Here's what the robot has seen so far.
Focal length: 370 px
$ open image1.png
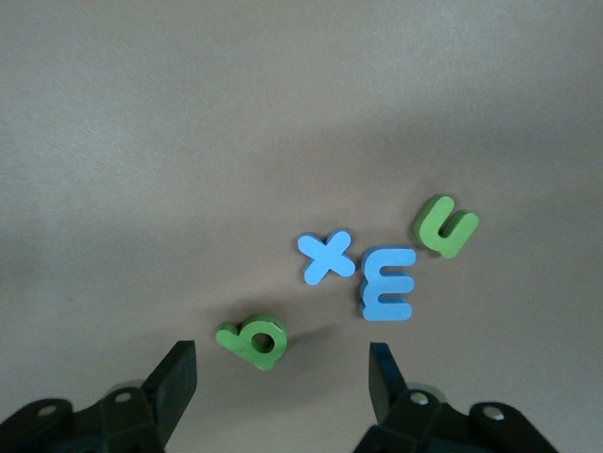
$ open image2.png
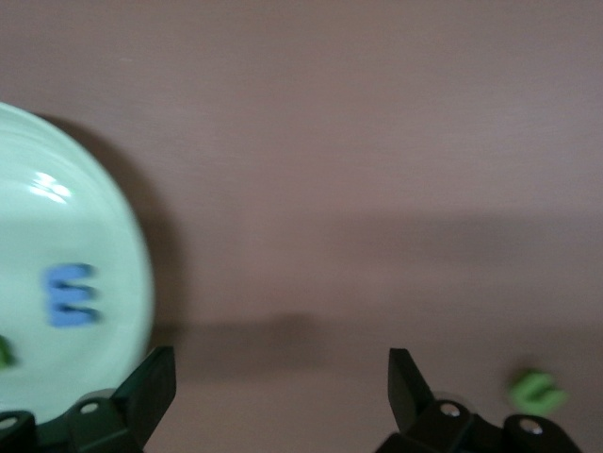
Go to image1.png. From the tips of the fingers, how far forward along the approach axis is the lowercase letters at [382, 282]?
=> 12 millimetres
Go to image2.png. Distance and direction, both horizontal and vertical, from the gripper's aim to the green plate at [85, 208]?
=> left: 116 millimetres and up: 71 millimetres
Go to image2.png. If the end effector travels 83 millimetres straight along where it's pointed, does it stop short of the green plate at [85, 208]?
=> nope
